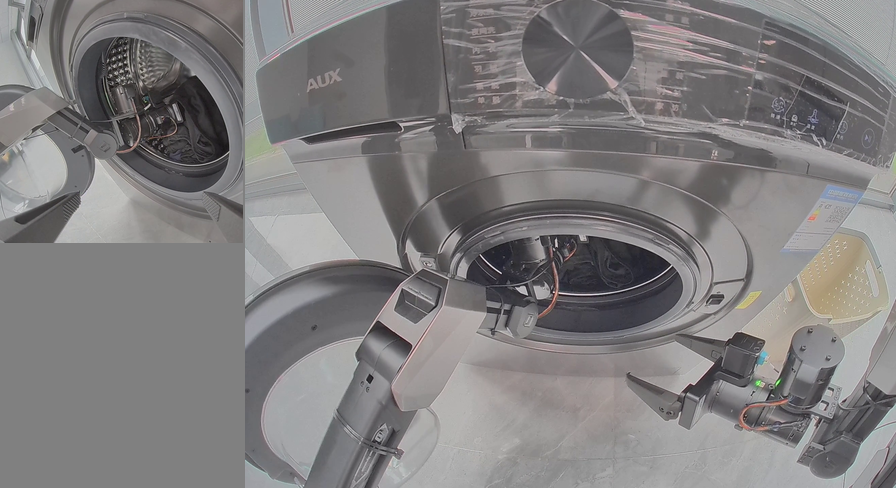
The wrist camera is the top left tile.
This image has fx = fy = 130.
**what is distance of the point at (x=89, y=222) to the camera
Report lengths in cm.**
~56.5 cm

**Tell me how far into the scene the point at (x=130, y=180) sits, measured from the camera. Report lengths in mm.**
~373 mm

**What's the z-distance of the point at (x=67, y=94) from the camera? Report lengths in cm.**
~32.8 cm

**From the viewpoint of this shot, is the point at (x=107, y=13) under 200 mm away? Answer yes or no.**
yes

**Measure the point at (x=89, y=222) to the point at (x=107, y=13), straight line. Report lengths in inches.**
~31.0 in

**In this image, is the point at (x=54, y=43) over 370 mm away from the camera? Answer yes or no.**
no

